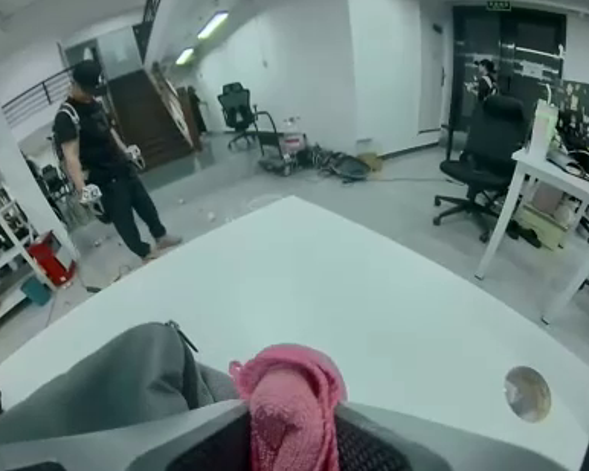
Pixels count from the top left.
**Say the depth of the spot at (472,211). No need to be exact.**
Its depth is about 175 centimeters.

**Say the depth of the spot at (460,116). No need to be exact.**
Its depth is about 369 centimeters.

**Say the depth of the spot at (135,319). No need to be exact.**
Its depth is about 28 centimeters.

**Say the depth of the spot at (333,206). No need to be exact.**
Its depth is about 221 centimeters.

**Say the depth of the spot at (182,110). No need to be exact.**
Its depth is about 408 centimeters.

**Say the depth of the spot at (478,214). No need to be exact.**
Its depth is about 180 centimeters.

